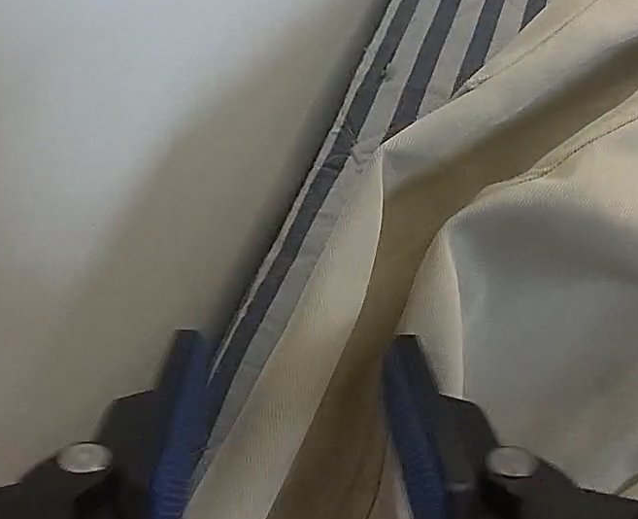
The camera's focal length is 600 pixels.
Compared with the surface at (12, 18), is the surface at (141, 256) closer to the camera?
a. No b. Yes
a
Compared with the surface at (177, 254), is the surface at (339, 17) closer to the camera?
a. No b. Yes
a
Compared with the surface at (162, 432), is the surface at (11, 18) closer to the camera?
a. Yes b. No
b
Say whether the surface at (72, 77) is located less than 40 centimeters from the camera that shot this.
a. No b. Yes
b
How far are the surface at (72, 77) and the surface at (339, 17) from each other?
a. 82 centimeters b. 40 centimeters c. 20 centimeters d. 10 centimeters
c
Next, the distance between the surface at (141, 256) and the surface at (12, 18).
a. 51 centimeters b. 27 centimeters c. 99 centimeters d. 14 centimeters
d
